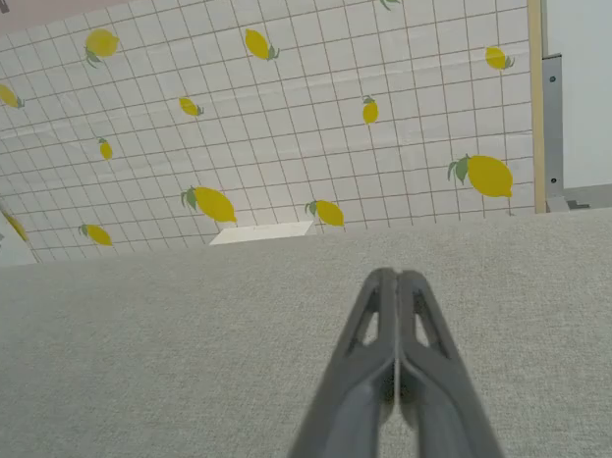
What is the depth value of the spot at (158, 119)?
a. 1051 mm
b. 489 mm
a
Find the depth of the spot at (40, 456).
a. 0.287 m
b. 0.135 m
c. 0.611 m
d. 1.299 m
a
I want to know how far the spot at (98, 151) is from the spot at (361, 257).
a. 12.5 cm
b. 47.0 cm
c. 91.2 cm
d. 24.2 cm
c
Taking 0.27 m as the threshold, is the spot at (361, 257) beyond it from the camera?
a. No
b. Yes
b
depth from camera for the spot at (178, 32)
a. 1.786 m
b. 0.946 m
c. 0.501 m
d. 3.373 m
b
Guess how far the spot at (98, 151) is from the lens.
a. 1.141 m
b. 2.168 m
a
